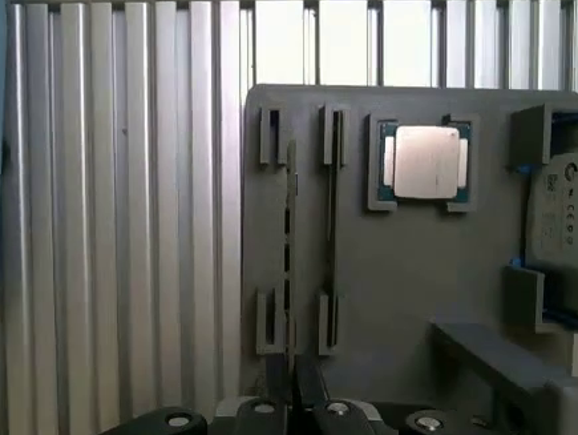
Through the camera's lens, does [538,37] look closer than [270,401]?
No

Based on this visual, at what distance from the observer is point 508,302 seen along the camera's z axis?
1.075 ft

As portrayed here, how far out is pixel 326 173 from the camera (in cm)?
32.2

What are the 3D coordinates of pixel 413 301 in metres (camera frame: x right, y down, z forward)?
(0.076, 0.052, 0.329)

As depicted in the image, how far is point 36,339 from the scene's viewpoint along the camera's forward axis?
0.318 metres

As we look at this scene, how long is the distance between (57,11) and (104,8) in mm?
32

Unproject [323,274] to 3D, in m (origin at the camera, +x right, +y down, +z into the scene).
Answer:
(0.021, 0.035, 0.324)

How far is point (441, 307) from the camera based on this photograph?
331mm

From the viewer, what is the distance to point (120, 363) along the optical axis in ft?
1.061

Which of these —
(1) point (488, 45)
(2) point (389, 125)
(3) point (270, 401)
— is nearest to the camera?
(3) point (270, 401)

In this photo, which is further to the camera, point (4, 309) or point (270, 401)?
point (4, 309)

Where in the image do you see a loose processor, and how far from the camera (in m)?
(428, 161), 0.313 m

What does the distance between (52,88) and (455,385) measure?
0.314 meters

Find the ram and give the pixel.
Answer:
[289,245]

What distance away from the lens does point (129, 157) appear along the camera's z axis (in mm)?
323

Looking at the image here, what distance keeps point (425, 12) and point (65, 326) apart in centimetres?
30.1

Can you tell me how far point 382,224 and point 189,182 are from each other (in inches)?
4.82

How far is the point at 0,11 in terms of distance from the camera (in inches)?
10.90

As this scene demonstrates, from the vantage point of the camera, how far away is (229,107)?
0.326 m
